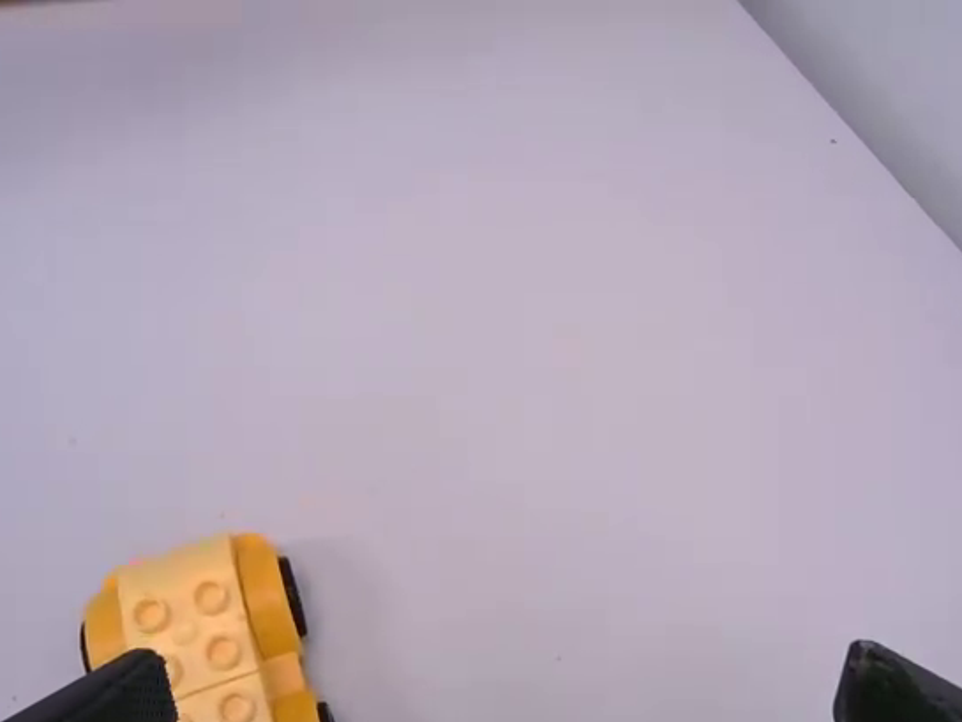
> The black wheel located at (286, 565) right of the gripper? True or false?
false
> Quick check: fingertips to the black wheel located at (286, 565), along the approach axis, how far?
Still 0.111 meters.
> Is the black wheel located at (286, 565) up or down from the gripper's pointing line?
It's down in the gripper's frame.
